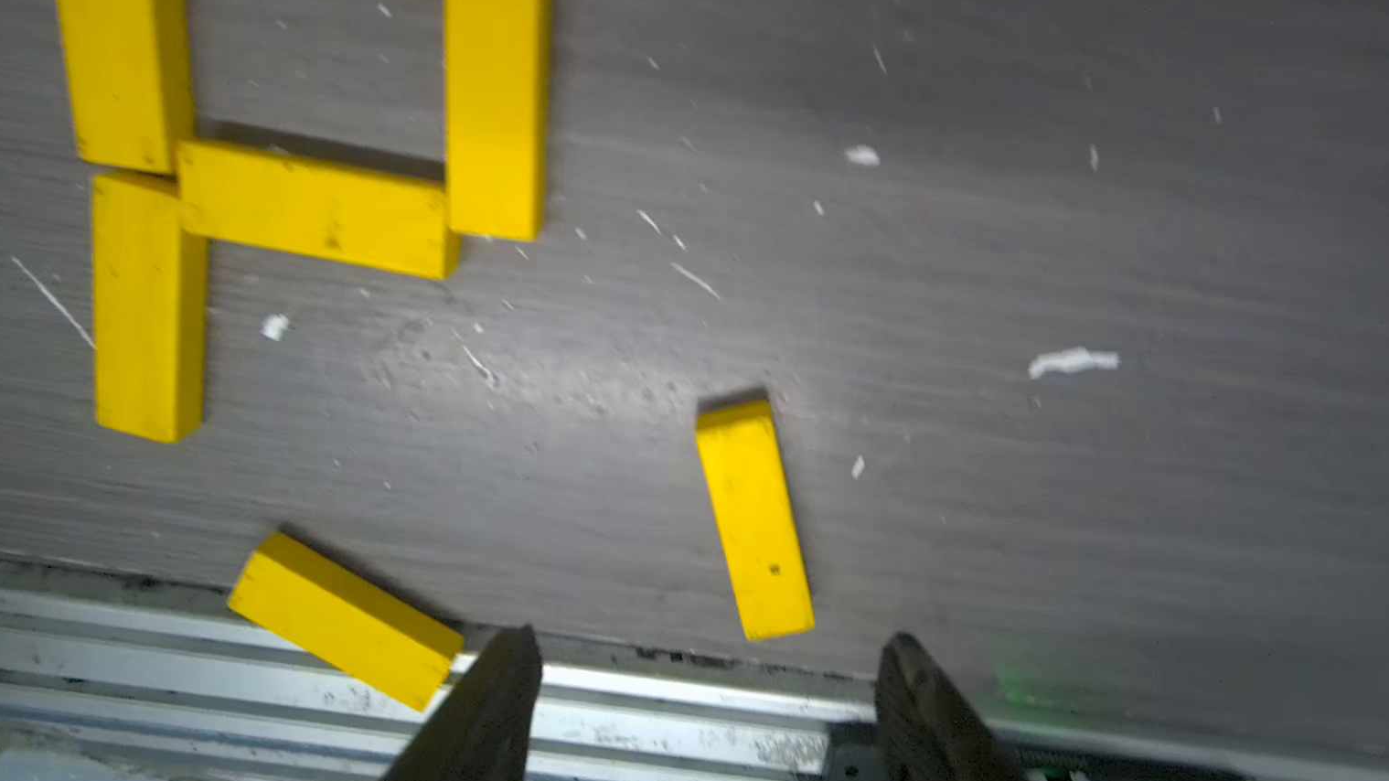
- What is the real-world size of the building block near (311, 212) at its longest?
- 3.8 in.
- In this image, which is closer: the metal rail near (162, 648) or the building block near (311, 212)?
- The building block.
- Give me the width of the building block near (311, 212), please.
- 1.2 in.
